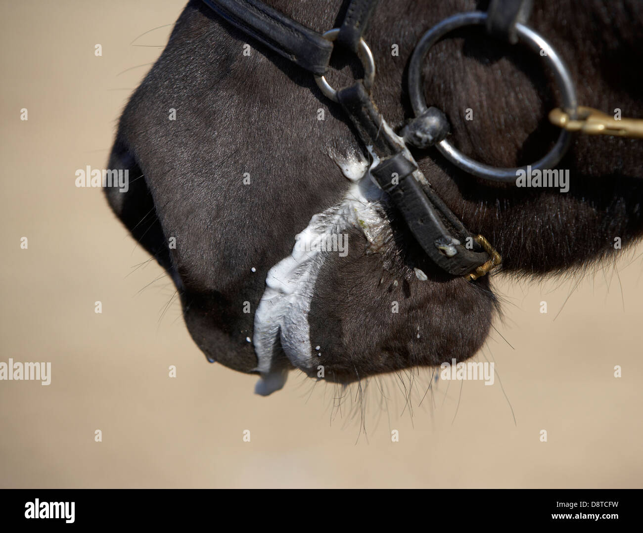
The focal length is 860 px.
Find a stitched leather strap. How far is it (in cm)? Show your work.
Location: (410, 190)
Edges: (343, 89), (468, 273)
Apparent span = √((468 - 343)² + (273 - 89)²) = 222 px
Real span ≈ 9.3 cm
Distance = focal length · real span / apparent span = 860 · 9.3 / 222 = 36.0 cm
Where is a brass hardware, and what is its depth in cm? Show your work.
Location: (487, 264)
Edges: (476, 279), (488, 242)
Apparent span = √((488 - 476)² + (279 - 242)²) = 39 px
Real span ≈ 1.8 cm
Distance = focal length · real span / apparent span = 860 · 1.8 / 39 = 39.7 cm
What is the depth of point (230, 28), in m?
0.38
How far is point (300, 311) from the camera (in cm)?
39.7
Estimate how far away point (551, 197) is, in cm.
35.5
